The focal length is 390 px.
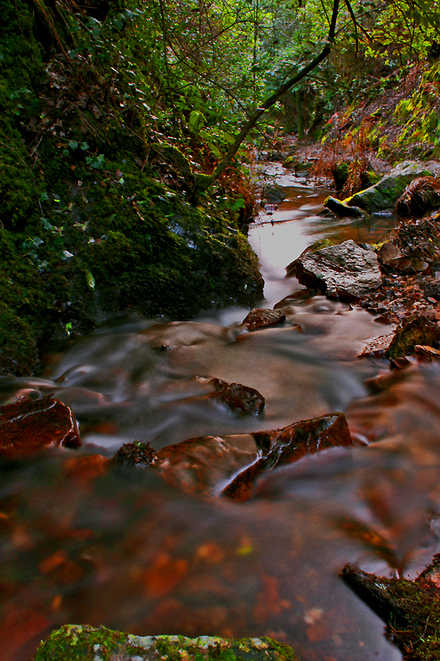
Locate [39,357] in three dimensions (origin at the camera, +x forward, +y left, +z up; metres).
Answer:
(3.87, 1.80, -0.27)

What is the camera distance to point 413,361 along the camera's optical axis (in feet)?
12.9

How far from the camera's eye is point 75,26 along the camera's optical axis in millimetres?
4355

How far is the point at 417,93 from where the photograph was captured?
8477mm

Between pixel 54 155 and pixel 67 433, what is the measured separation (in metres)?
3.22

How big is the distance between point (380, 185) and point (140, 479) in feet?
31.8

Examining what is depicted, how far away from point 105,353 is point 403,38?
5969 mm

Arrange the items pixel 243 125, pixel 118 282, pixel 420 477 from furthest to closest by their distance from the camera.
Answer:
pixel 243 125, pixel 118 282, pixel 420 477

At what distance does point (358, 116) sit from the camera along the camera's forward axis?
1075 cm

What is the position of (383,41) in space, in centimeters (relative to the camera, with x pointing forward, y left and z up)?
(510, -214, 379)

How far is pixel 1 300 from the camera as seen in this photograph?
3666 mm

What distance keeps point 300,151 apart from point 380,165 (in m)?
12.1

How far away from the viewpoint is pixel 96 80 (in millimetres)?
4672

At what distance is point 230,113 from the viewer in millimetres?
6234

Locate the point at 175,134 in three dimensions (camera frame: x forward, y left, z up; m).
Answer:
(5.82, 0.67, 2.94)

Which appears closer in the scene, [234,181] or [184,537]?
[184,537]

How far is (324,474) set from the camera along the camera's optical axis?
2645mm

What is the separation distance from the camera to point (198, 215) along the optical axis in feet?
16.8

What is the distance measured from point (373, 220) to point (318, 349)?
6002 millimetres

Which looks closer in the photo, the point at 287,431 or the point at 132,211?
the point at 287,431

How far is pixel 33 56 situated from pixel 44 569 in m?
4.92

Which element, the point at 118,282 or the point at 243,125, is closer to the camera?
the point at 118,282

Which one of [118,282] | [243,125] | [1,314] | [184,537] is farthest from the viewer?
[243,125]
